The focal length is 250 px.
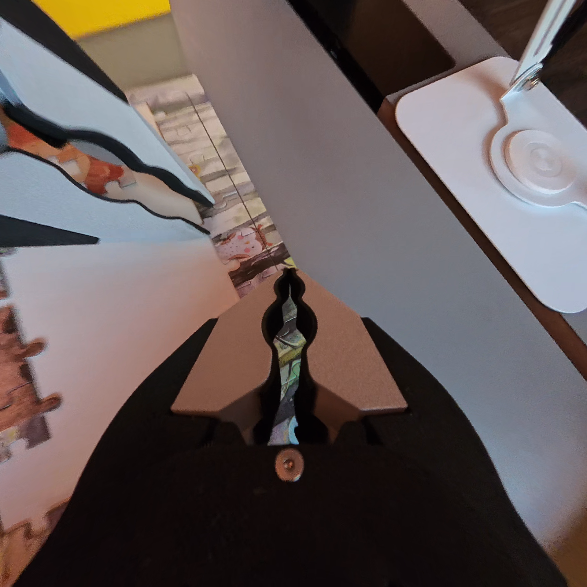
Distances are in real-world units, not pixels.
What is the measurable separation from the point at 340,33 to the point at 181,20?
146 millimetres

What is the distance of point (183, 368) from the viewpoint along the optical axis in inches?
2.98

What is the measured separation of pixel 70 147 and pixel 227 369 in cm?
21.6

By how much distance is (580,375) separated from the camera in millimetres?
176

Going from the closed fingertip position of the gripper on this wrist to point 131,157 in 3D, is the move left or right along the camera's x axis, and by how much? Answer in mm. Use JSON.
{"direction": "left", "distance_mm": 80}

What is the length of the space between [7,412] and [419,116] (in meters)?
0.358

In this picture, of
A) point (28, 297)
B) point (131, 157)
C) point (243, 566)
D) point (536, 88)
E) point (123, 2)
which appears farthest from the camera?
point (536, 88)

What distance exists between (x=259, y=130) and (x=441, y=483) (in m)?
0.234

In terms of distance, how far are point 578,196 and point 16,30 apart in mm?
363

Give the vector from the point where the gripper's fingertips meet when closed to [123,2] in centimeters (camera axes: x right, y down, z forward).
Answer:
(-13.7, -22.5, 4.8)

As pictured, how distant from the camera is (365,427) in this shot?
0.201 feet

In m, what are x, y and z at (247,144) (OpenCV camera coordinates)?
(-0.036, -0.118, 0.195)

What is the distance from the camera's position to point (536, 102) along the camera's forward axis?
0.232m

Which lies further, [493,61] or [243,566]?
[493,61]

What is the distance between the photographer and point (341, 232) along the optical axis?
18.5 centimetres

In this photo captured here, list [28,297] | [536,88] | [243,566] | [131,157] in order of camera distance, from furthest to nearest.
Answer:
[536,88] > [28,297] > [131,157] > [243,566]

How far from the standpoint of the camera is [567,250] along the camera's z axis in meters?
0.200

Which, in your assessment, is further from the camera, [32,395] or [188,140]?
[188,140]

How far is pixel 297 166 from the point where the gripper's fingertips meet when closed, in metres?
0.097

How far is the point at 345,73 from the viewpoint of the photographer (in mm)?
238

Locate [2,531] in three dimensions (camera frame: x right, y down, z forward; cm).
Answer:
(-14.6, 11.9, 12.4)

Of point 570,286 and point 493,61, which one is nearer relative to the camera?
point 570,286

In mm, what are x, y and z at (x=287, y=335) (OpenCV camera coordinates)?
(-4, 28, 162)

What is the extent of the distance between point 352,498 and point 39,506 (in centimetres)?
17.9

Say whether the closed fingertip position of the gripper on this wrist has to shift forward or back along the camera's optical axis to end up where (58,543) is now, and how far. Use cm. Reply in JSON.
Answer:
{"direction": "back", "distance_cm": 11.0}

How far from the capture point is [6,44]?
0.287ft

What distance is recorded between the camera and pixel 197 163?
186 millimetres
